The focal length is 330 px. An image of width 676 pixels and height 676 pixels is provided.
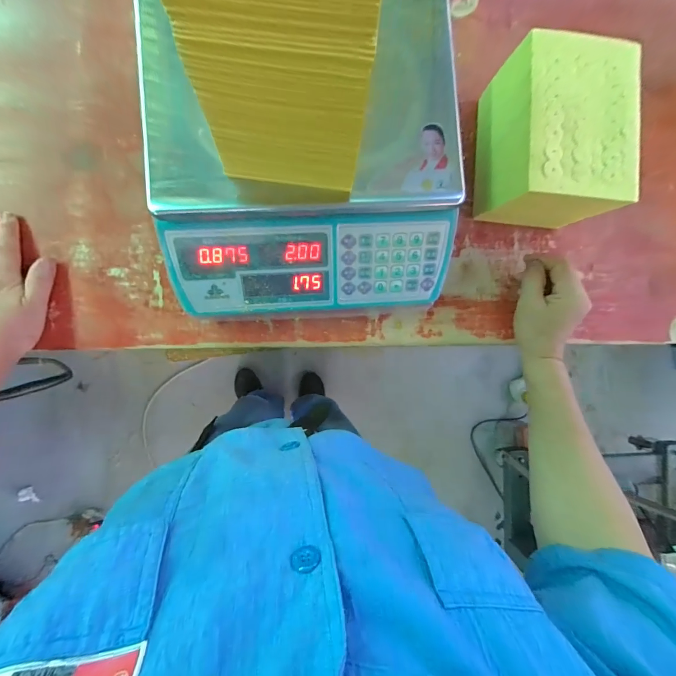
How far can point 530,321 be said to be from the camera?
37.7 cm

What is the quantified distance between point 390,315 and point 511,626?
0.982 ft

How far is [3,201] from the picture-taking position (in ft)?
1.244

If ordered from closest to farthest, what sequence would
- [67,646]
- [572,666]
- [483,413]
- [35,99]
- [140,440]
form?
1. [67,646]
2. [572,666]
3. [35,99]
4. [140,440]
5. [483,413]

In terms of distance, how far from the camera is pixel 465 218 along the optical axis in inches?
16.83

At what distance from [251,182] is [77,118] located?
0.259 m

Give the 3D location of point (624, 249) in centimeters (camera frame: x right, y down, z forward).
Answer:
(38.5, -11.9, 44.4)

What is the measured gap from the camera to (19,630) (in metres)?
0.143

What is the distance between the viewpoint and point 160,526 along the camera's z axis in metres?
0.194

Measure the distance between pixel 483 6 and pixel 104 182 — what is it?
0.533 m

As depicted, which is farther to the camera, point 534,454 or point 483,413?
point 483,413

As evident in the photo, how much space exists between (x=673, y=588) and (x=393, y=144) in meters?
0.447

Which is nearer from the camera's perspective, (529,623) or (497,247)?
(529,623)

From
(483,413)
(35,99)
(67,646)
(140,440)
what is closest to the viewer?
(67,646)

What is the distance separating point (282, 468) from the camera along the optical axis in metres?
0.237

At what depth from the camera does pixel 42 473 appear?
3.671 feet

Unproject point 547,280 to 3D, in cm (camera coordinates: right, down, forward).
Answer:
(24.1, -6.6, 37.9)

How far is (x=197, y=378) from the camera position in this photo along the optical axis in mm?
1174

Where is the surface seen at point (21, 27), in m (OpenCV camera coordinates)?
(-0.373, -0.366, 0.389)

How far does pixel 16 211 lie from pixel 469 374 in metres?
1.291

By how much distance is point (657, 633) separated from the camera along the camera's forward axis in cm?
23.6

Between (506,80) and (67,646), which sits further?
(506,80)

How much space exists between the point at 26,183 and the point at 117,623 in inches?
18.37
